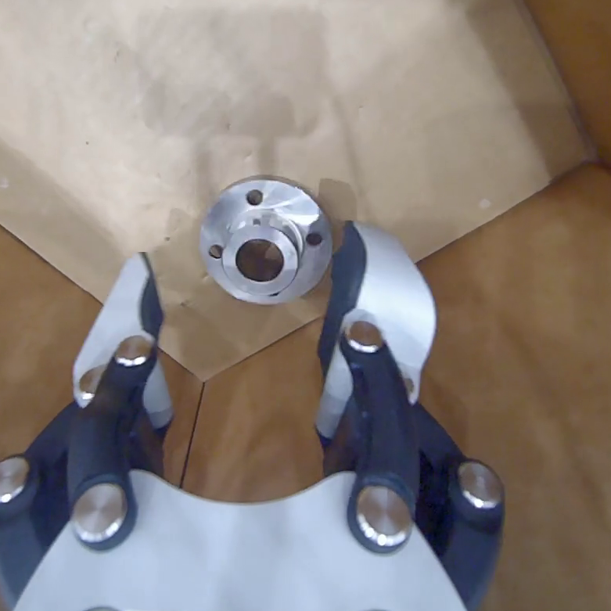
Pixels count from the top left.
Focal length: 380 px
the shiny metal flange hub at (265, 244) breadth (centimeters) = 5.4
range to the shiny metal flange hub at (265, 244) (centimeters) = 14.9
